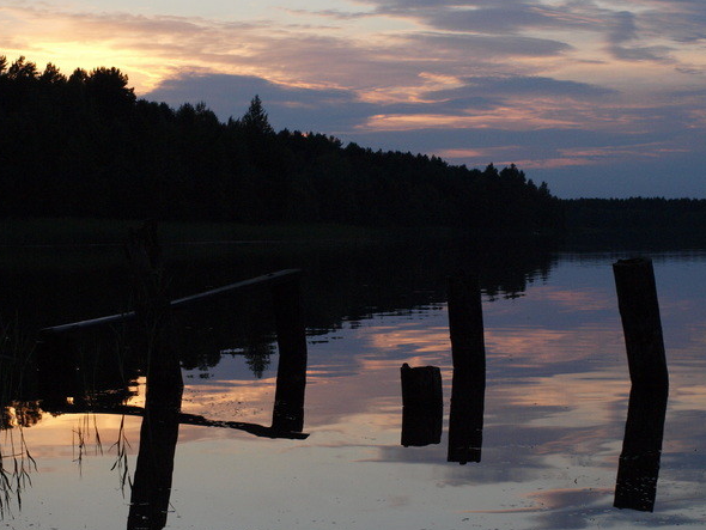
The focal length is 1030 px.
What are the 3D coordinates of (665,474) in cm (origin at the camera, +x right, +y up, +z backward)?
(321, -215, -1040)

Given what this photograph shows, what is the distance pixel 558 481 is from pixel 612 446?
1976mm

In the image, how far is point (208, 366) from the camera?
1946 centimetres

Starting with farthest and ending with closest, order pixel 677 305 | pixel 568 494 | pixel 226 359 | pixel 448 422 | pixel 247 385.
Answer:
1. pixel 677 305
2. pixel 226 359
3. pixel 247 385
4. pixel 448 422
5. pixel 568 494

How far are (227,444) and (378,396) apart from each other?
13.7ft

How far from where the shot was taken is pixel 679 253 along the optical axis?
249 ft

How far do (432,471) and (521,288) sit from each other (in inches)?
1185

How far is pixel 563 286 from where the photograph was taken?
4167cm

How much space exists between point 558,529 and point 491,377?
9.35 metres

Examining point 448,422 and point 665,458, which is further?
point 448,422

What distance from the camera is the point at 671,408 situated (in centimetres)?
1429

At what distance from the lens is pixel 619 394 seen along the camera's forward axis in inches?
625

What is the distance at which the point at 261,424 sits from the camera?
13.7 metres

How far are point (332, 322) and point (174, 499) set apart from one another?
18.1 m

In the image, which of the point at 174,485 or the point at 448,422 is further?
the point at 448,422

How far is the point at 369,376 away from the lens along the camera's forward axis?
705 inches

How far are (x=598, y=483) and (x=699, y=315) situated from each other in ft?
65.0

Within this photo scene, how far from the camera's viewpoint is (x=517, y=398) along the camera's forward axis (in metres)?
15.5

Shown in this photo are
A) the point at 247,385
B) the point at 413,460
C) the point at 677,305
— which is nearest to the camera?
the point at 413,460

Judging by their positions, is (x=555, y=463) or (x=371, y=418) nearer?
(x=555, y=463)

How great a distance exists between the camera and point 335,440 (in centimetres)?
1237

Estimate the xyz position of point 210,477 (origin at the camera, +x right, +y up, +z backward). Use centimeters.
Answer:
(-142, -213, -1032)

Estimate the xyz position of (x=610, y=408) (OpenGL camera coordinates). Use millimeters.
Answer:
(3679, -2050, -14526)
